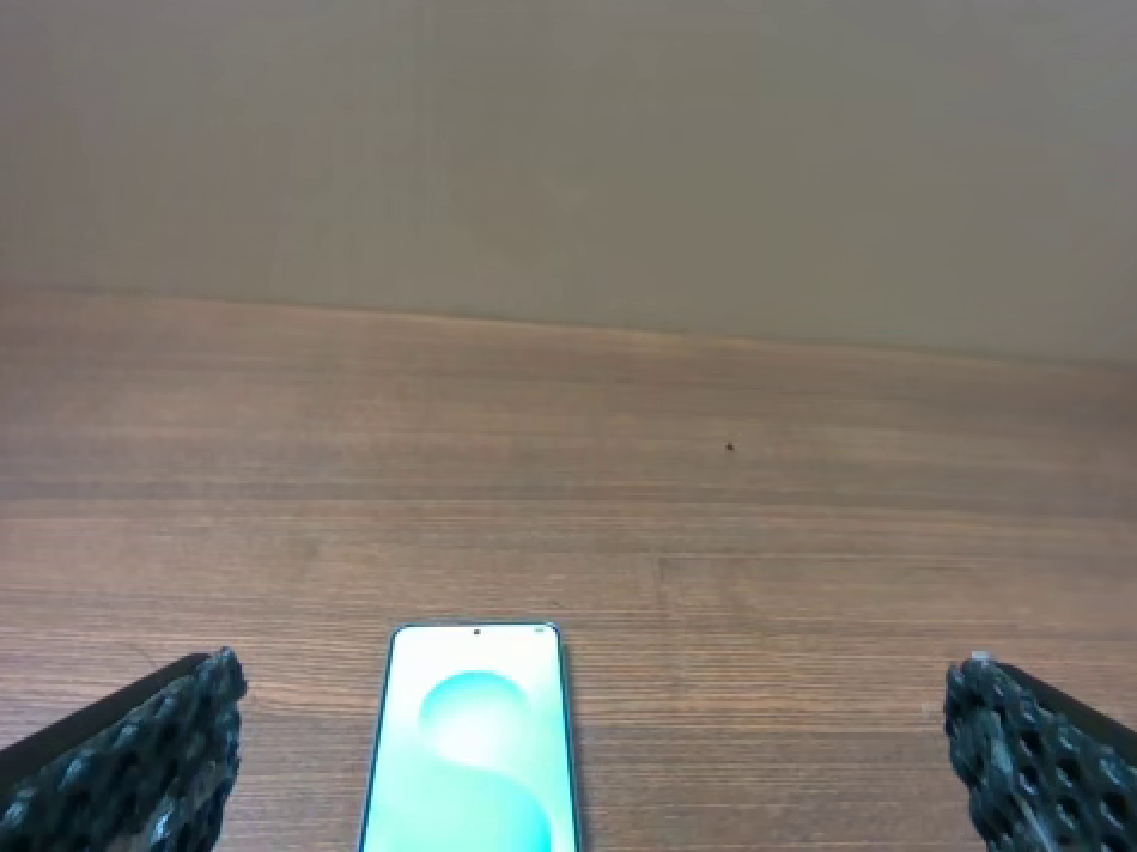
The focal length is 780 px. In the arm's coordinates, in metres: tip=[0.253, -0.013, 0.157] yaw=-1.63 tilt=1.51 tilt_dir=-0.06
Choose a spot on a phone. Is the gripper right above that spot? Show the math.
Phone: at (472, 771)
Spot straight below the gripper: below the picture
Gap right in the picture: about -0.028 m
Gap up in the picture: about 0.105 m
Picture right, in the arm's axes = (cos(yaw), sin(yaw)) = (cos(-1.63), sin(-1.63)) = (-0.059, -0.998)
Picture up, in the arm's axes = (-sin(yaw), cos(yaw)) = (0.998, -0.059)
Move = gap right * picture right + gap up * picture up = -0.028 * (-0.059, -0.998) + 0.105 * (0.998, -0.059) = (0.106, 0.022) m
Target = tip + move = (0.253, -0.013) + (0.106, 0.022) = (0.359, 0.009) m
Distance to move = sqrt(0.106^2 + 0.022^2) = 0.108 m
Lined up (within 0.02 m)? 0.108 >= 0.02, so no
